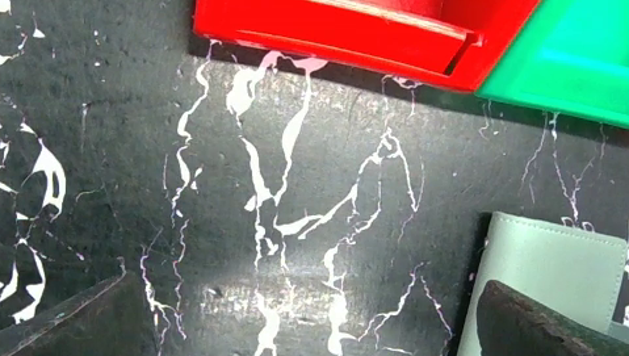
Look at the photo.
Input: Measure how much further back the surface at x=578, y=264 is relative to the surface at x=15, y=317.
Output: 1.5 inches.
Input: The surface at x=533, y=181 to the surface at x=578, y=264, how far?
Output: About 1.8 inches, straight-line.
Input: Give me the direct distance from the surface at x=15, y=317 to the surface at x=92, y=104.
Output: I get 3.8 inches.
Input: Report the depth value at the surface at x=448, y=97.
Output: It's roughly 10.9 inches from the lens.
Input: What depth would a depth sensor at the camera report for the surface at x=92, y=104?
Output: Somewhere near 9.4 inches.
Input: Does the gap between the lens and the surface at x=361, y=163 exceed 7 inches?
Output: yes
